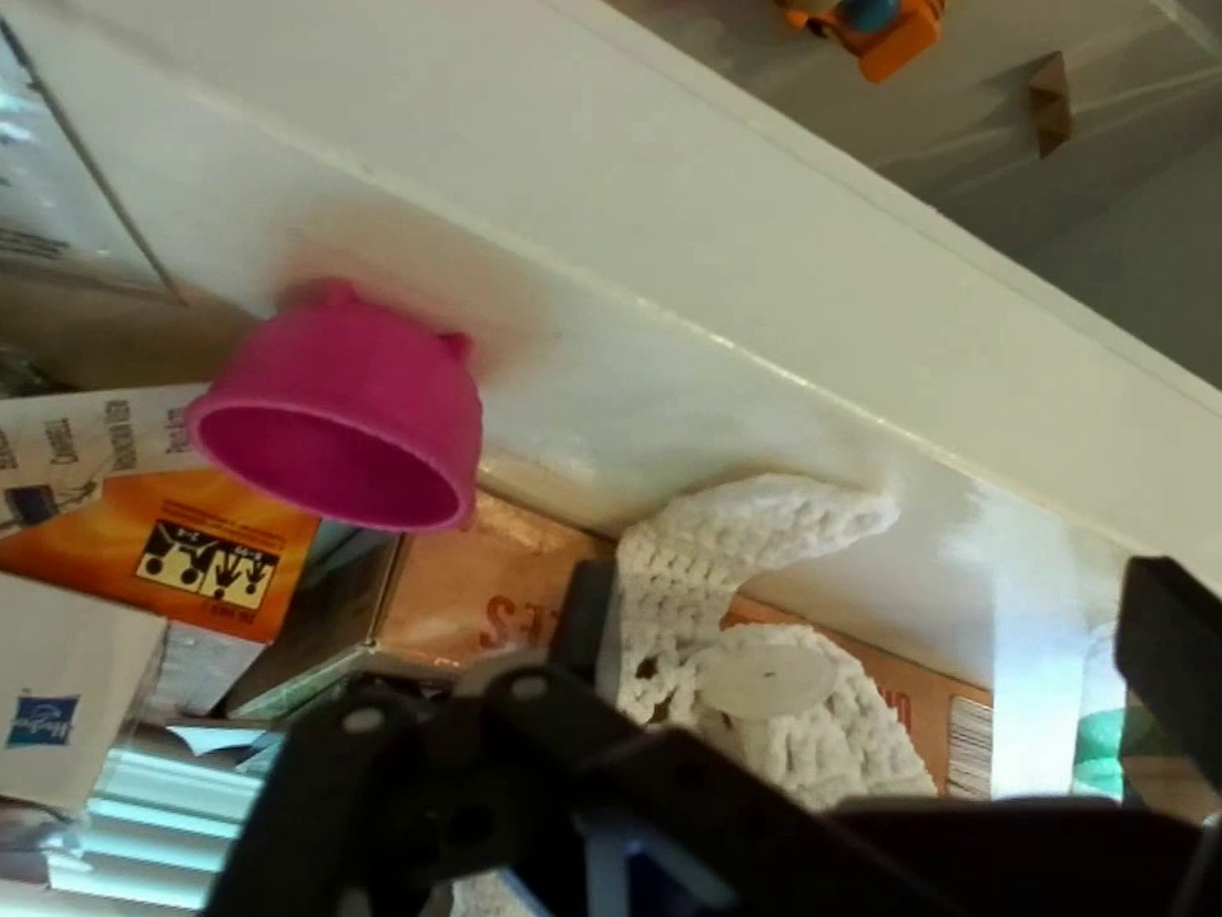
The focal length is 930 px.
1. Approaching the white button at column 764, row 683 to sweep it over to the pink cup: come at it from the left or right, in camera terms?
Right
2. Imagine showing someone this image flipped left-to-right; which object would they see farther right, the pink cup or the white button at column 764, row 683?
The pink cup
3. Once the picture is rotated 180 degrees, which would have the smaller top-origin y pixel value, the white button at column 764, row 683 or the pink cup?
The white button
